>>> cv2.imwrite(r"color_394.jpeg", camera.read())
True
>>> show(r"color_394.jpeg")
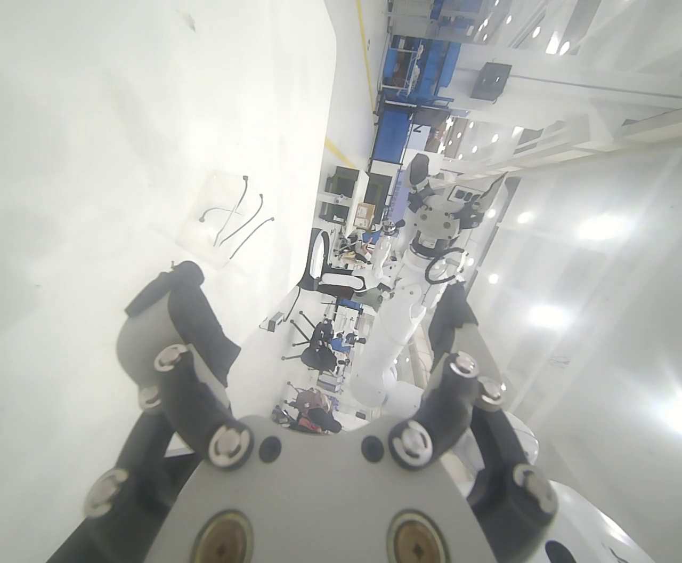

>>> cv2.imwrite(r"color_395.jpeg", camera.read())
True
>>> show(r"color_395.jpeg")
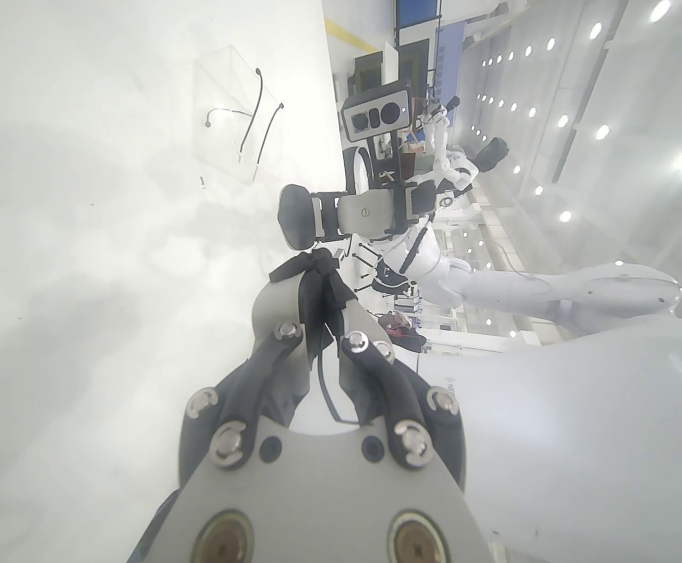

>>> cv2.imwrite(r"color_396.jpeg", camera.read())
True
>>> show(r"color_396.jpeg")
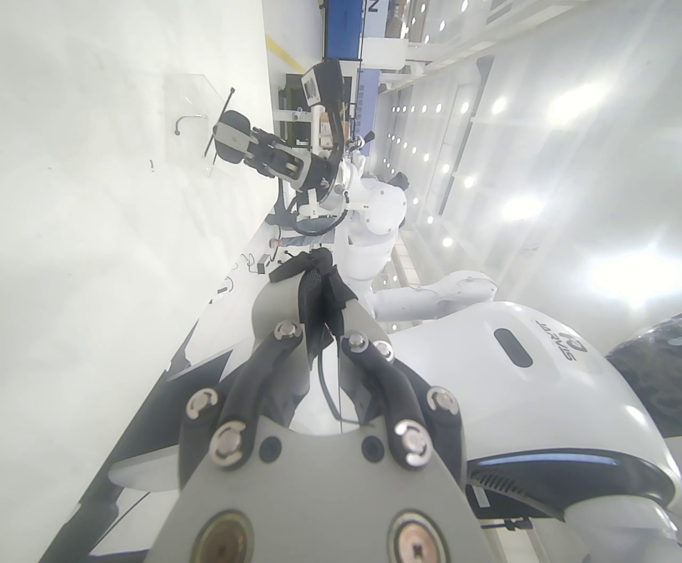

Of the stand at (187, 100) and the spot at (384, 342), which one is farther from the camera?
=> stand at (187, 100)
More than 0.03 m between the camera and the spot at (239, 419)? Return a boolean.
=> true
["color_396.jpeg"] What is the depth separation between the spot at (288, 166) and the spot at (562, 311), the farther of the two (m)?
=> 3.15
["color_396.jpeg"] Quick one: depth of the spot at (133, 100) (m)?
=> 0.23
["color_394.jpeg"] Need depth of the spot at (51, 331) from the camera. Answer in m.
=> 0.16
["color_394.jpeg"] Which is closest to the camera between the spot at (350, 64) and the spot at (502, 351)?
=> spot at (350, 64)
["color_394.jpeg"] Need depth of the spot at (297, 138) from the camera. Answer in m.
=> 0.46
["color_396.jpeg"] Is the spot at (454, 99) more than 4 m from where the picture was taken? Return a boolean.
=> true
